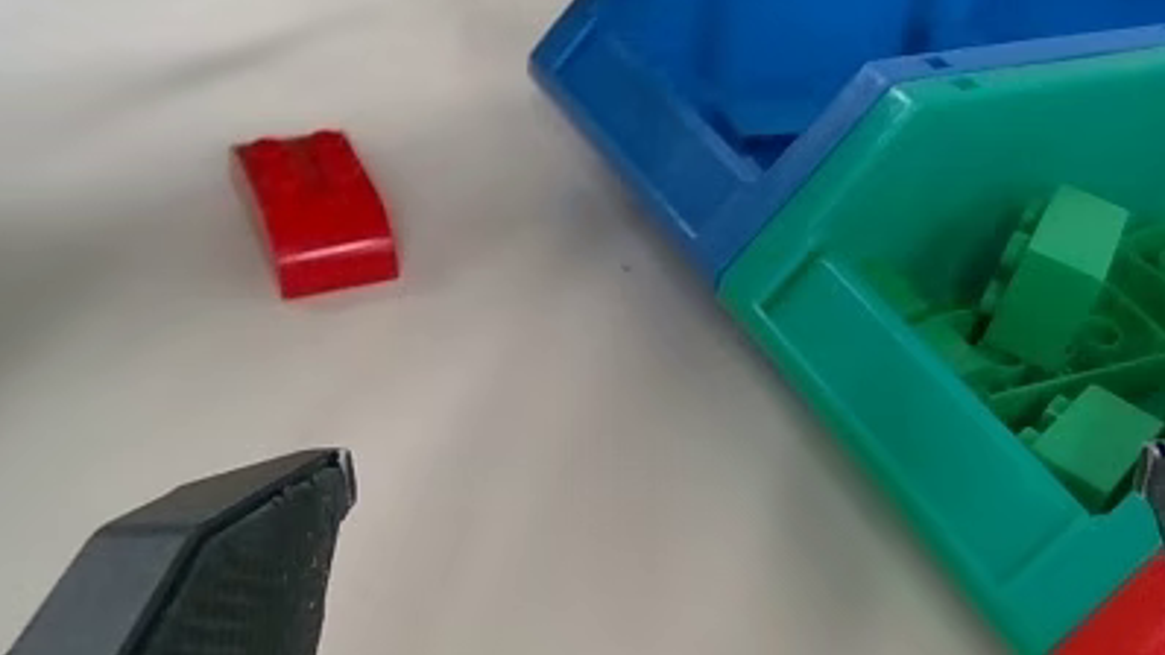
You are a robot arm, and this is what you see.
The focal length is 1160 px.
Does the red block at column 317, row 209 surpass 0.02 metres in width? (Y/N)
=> Y
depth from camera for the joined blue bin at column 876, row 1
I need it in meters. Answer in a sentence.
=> From the viewpoint of this photo, the joined blue bin at column 876, row 1 is 0.391 metres away.
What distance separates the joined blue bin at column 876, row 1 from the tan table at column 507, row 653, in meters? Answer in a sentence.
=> The segment joining the joined blue bin at column 876, row 1 and the tan table at column 507, row 653 has a length of 0.263 metres.
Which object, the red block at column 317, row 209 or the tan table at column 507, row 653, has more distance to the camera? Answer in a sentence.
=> Depth comparison of the red block at column 317, row 209 and the tan table at column 507, row 653: the farther is the red block.
